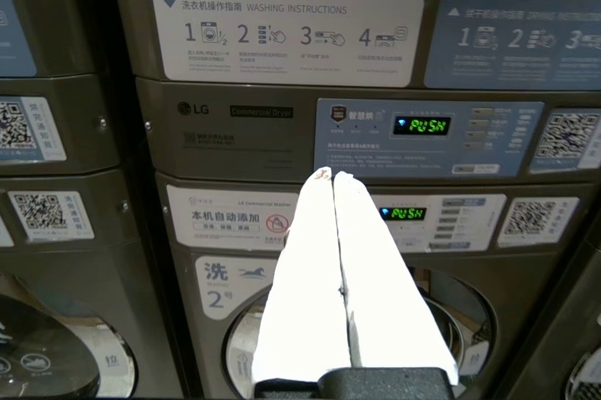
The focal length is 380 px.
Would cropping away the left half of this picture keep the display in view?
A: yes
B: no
A
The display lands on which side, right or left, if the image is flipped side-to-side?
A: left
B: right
A
